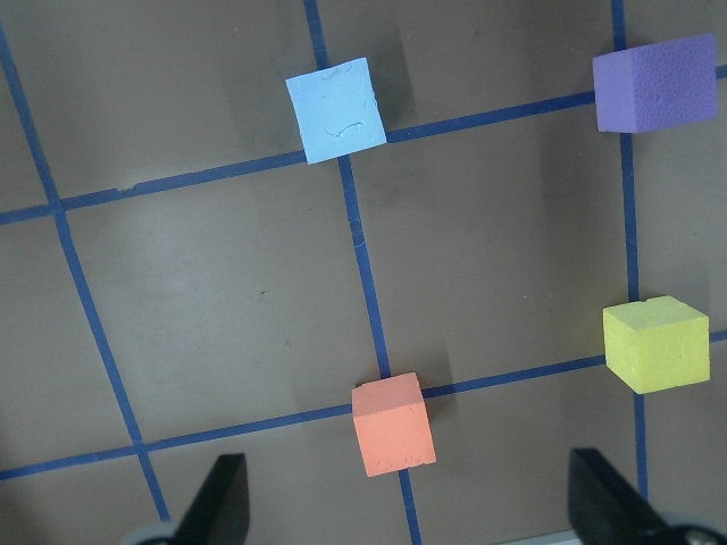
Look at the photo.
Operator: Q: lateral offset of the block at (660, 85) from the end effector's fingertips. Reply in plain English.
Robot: Laterally, the block at (660, 85) lies away from the gripper tips by 19.7cm to the right.
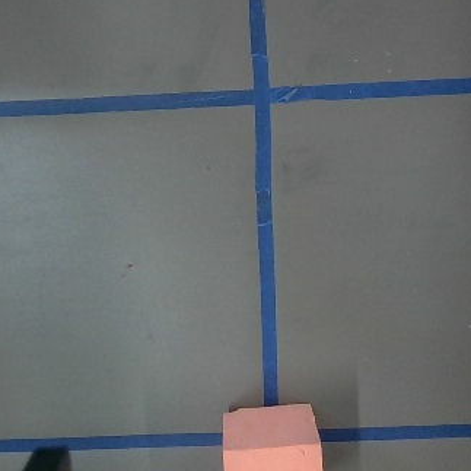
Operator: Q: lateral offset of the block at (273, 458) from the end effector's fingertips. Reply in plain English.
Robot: Laterally, the block at (273, 458) lies away from the gripper tips by 1.8cm to the right.
